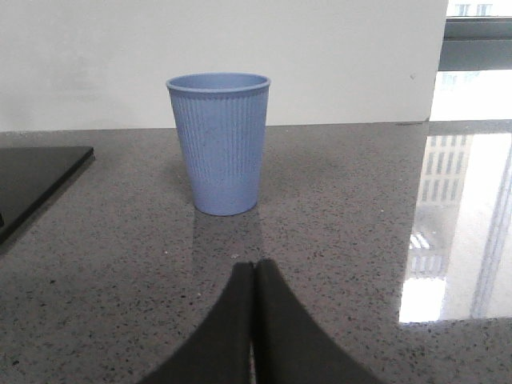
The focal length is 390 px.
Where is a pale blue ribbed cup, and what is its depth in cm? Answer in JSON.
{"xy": [219, 107], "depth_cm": 28.0}
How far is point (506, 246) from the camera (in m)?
0.292
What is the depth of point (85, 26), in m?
0.521
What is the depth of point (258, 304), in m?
0.089
